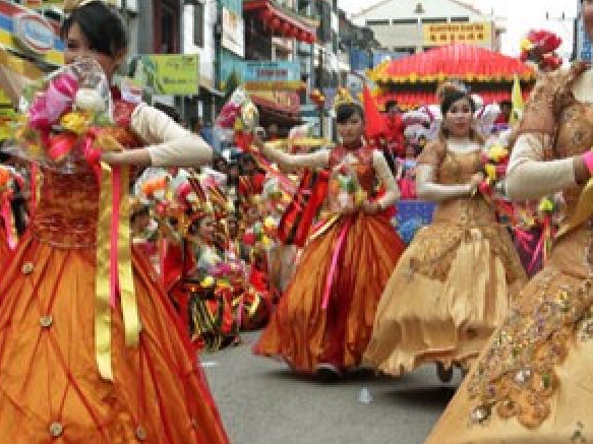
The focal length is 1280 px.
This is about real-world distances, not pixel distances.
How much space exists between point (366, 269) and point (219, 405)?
6.00 feet

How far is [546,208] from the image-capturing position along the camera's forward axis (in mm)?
7402

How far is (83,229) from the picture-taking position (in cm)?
447

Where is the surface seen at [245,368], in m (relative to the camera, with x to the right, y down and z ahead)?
(-0.42, 1.20, 10.51)

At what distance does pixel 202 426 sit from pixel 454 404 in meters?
1.27

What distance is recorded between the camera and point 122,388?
4.18m

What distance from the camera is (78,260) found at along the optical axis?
4430 millimetres

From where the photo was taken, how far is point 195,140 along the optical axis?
439 cm

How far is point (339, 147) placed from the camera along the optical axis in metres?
9.84

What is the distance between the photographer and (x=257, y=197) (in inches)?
574

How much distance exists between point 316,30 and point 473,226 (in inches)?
2390

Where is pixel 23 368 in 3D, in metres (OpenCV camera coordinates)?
(-0.88, 0.48, 4.17)

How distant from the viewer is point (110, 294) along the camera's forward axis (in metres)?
4.32

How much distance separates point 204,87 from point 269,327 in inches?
1285

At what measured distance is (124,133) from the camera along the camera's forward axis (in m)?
4.55

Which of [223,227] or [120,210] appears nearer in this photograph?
[120,210]

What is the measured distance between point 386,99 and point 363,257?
14.8 m

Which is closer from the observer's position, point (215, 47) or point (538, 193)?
point (538, 193)

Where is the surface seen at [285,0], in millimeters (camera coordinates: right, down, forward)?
(-580, -11495, 66609)

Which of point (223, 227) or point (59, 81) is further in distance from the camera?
point (223, 227)

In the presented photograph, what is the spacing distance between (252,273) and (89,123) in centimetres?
977

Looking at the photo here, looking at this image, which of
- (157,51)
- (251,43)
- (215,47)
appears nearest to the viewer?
(157,51)

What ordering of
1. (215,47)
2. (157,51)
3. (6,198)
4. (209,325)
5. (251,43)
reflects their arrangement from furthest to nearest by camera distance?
(251,43), (215,47), (157,51), (209,325), (6,198)
